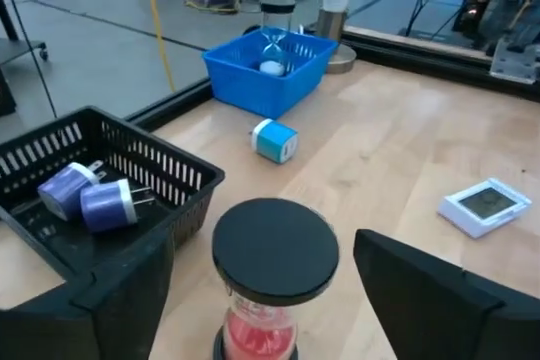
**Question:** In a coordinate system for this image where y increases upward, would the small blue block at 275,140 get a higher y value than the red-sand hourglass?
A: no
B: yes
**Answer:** B

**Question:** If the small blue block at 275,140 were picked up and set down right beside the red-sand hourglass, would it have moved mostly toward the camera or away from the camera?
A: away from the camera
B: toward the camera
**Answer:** B

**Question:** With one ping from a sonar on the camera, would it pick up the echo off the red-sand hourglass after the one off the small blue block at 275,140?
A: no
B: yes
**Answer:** A

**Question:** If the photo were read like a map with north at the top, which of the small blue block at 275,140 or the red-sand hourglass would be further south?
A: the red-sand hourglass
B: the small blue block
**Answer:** A

